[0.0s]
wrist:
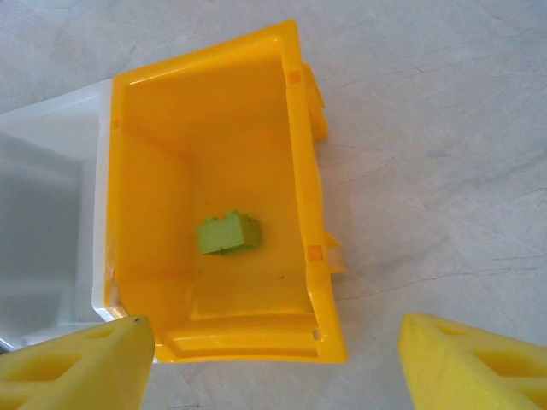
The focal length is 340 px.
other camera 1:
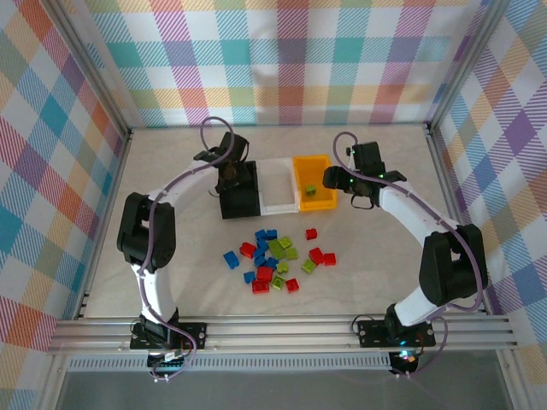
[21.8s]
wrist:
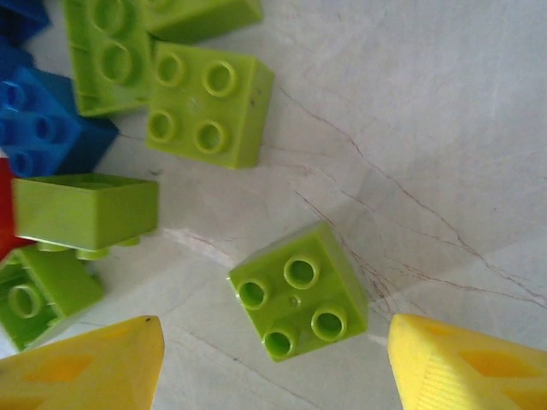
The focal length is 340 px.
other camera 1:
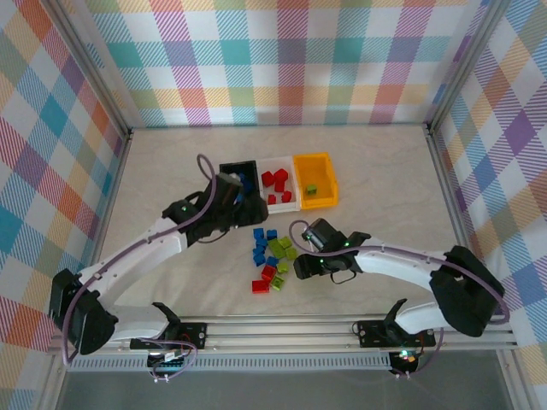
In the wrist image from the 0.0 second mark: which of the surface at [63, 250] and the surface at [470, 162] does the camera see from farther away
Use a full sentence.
When the surface at [63, 250] and the surface at [470, 162] are compared by camera distance, the farther is the surface at [63, 250].
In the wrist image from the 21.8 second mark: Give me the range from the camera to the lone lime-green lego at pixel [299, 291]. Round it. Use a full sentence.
The distance from the camera to the lone lime-green lego at pixel [299, 291] comes out to 10 centimetres.
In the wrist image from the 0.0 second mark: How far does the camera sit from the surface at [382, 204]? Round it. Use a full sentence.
The surface at [382, 204] is at a depth of 22 centimetres.
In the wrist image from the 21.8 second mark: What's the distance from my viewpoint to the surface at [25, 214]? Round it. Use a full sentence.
Seen from the camera, the surface at [25, 214] lies at a depth of 11 centimetres.
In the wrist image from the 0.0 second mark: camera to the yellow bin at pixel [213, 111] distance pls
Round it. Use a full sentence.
The yellow bin at pixel [213, 111] has a depth from the camera of 25 centimetres.
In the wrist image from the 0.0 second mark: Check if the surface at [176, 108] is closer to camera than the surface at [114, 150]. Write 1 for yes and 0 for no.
0
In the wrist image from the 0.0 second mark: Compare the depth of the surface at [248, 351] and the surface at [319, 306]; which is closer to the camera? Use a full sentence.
In the comparison between the surface at [248, 351] and the surface at [319, 306], the closer to the camera is the surface at [319, 306].
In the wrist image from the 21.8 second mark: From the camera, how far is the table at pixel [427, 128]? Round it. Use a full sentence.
The depth of the table at pixel [427, 128] is 10 centimetres.
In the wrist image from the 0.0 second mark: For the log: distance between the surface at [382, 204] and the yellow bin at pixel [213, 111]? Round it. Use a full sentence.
The real-world distance between the surface at [382, 204] and the yellow bin at pixel [213, 111] is approximately 14 centimetres.
